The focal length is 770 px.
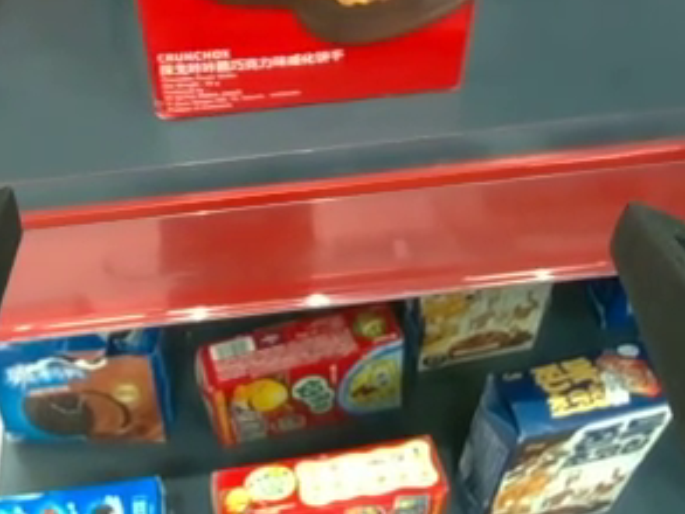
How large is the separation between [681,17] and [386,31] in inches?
4.38

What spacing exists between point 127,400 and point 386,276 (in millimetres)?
349

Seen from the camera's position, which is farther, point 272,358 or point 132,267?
point 272,358

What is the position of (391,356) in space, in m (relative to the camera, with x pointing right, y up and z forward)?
(0.032, -0.068, 0.526)

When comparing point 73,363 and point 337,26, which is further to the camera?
point 73,363

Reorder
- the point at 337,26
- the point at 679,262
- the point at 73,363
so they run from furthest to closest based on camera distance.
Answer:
the point at 73,363 > the point at 337,26 > the point at 679,262

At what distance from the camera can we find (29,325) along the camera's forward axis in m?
0.218

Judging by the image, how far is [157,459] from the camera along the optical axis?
538 mm

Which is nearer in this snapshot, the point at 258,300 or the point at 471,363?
the point at 258,300

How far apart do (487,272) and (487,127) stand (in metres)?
0.043

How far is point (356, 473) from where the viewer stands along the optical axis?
0.473 metres

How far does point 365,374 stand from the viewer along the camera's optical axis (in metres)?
0.533

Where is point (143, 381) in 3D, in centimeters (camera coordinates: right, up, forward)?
(-13.7, -8.6, 51.4)

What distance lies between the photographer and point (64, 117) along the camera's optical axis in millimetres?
223

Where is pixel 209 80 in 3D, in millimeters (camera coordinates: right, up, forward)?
(-38, 50, 214)

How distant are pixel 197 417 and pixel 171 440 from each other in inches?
1.00

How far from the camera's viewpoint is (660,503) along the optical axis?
0.540 meters

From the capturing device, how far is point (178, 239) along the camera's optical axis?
21.2 centimetres

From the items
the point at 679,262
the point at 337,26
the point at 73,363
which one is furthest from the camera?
the point at 73,363

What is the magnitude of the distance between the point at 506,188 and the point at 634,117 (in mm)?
43

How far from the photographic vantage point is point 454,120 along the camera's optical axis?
0.740ft

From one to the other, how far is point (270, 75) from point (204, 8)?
0.094ft

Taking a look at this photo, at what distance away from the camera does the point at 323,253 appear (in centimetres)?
22.2
